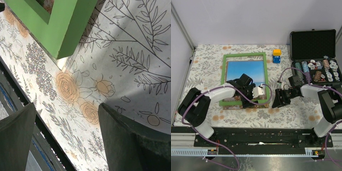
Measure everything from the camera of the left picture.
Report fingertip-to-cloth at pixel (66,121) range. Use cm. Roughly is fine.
7 cm
